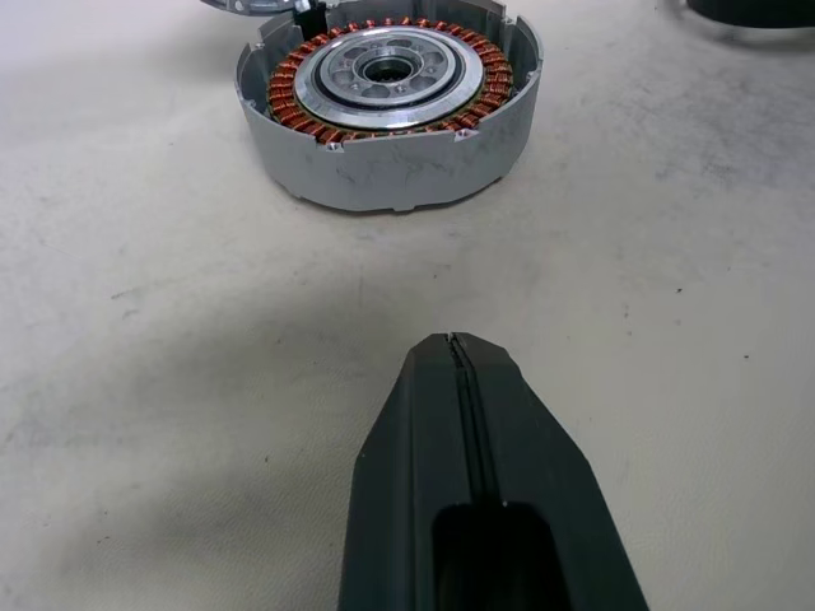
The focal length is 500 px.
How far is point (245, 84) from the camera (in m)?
0.15
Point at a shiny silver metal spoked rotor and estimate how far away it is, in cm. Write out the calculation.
Position in the image: (400, 77)
Edge pixels: (296, 78), (483, 78)
Size in the image = 483 - 296 = 187 px
Real size ≈ 5.9 cm
Depth = focal length * real size / size in the image = 500 * 5.9 / 187 = 15.8 cm
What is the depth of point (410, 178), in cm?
13.7
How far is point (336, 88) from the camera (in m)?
0.15
